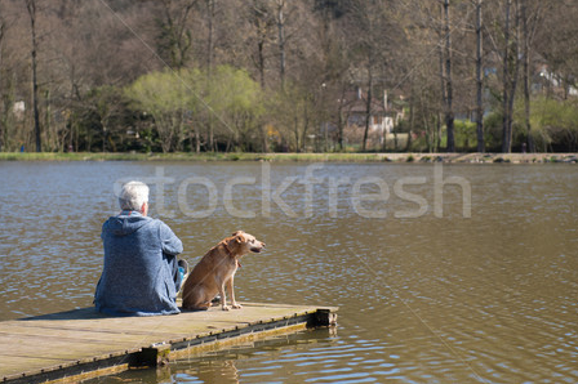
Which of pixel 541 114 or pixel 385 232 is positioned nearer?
pixel 385 232

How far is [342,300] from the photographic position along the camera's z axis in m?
12.4

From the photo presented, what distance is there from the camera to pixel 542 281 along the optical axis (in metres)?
13.7

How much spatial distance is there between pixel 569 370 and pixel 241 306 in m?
3.94

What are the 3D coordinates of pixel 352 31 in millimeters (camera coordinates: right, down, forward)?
(5390, -13556, 77432)

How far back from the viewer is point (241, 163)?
182ft

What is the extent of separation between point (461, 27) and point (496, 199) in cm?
2964

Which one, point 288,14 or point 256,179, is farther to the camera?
point 288,14

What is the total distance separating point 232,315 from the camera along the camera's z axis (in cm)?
1037

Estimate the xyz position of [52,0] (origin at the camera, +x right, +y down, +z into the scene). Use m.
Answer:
(-19.98, -16.17, 77.51)

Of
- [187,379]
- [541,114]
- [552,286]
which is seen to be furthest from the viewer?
[541,114]

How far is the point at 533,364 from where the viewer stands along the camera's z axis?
9.02m

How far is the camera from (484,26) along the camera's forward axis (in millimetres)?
57598

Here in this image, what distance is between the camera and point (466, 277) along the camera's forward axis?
46.4 feet

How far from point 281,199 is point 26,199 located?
8.30 metres

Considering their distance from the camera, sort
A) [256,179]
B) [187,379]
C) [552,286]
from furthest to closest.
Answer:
[256,179], [552,286], [187,379]

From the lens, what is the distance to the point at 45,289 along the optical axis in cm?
1340

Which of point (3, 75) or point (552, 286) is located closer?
point (552, 286)

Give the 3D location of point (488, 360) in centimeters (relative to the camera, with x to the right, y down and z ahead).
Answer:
(199, 168, 917)

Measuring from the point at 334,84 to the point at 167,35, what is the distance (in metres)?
13.5

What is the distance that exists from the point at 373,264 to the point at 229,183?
20952mm

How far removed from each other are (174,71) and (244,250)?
5330 cm

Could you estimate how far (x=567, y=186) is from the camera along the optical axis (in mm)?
33503
